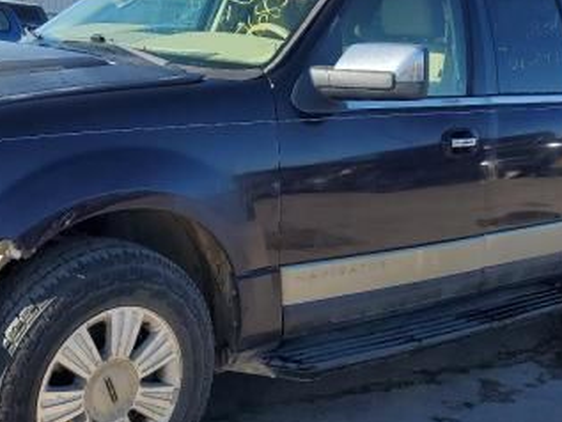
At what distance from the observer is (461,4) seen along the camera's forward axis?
163 inches

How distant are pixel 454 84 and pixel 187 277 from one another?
1661mm

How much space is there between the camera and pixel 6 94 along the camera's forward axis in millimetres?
2753

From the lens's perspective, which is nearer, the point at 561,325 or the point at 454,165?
the point at 454,165

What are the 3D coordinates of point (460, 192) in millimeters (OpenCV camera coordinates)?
(758, -83, 3962)

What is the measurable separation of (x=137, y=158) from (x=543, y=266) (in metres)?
2.57

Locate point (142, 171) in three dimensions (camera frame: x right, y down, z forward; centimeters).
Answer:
(-44, -13, 283)

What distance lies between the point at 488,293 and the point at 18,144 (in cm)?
258

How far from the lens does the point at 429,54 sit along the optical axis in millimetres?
4042

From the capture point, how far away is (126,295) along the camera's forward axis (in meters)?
2.84

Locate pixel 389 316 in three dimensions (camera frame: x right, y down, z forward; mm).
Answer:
(448, 440, 3909)

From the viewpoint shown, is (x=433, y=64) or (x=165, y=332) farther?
(x=433, y=64)

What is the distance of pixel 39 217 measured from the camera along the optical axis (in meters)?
2.60

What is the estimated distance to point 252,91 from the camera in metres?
3.21

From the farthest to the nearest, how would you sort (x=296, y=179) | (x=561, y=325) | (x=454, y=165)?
1. (x=561, y=325)
2. (x=454, y=165)
3. (x=296, y=179)

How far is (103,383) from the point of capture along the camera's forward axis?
2.90 meters

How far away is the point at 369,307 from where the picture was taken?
376cm

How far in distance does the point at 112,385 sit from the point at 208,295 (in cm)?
52

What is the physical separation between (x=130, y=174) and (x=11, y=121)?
0.41 meters

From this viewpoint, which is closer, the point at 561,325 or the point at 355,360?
the point at 355,360

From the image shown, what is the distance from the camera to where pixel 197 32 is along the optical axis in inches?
147

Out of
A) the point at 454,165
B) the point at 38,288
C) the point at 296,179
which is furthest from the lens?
the point at 454,165

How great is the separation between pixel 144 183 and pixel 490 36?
2082 mm
